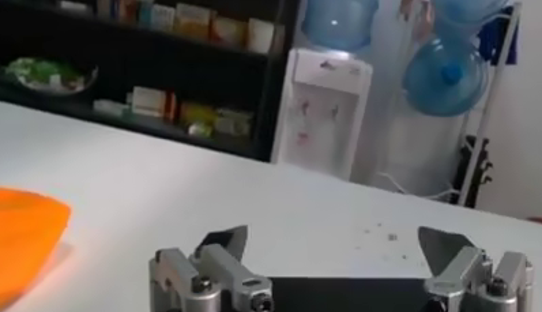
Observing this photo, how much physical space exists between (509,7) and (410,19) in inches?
12.56

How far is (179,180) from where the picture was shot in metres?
0.593

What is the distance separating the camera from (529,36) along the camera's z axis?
1685 mm

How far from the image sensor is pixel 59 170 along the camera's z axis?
0.563 meters

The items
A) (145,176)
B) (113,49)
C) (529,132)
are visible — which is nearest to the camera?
(145,176)

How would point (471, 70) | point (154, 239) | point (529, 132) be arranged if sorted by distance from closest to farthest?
point (154, 239) → point (471, 70) → point (529, 132)

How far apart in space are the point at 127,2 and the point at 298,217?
5.469ft

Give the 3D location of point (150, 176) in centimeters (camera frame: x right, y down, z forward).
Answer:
(-15.1, 2.5, 58.9)

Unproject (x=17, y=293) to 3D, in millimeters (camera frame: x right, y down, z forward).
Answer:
(-187, 101, 357)

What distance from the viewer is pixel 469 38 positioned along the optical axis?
1518mm

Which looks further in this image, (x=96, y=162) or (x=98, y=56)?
(x=98, y=56)

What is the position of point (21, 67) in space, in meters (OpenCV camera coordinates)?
(-1.009, -0.362, 1.908)

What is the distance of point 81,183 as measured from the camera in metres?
0.545

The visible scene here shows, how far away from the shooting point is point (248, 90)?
1944 mm

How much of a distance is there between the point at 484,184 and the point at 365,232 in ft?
5.196

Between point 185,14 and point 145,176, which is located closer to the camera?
point 145,176

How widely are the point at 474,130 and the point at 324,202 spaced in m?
1.444

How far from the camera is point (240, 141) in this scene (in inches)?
73.50

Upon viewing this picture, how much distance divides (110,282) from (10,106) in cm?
49.1

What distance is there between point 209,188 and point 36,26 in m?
1.887

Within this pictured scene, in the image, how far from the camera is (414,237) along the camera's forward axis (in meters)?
0.540

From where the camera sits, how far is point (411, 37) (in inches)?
59.11

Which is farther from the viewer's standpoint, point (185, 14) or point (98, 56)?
point (98, 56)
